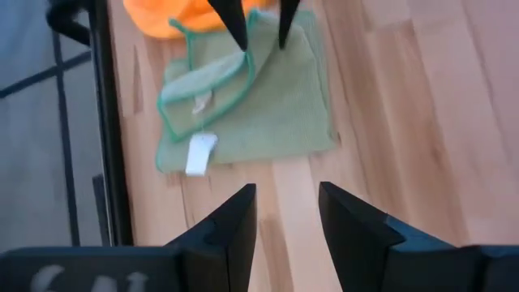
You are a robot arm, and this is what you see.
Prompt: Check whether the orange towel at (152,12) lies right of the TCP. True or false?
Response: False

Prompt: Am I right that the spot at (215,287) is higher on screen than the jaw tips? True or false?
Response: False

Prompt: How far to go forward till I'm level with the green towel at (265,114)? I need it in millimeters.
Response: ~214 millimeters

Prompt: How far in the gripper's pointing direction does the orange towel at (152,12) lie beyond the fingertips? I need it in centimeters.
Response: ~31.4 centimeters

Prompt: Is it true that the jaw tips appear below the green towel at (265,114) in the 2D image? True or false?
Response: True

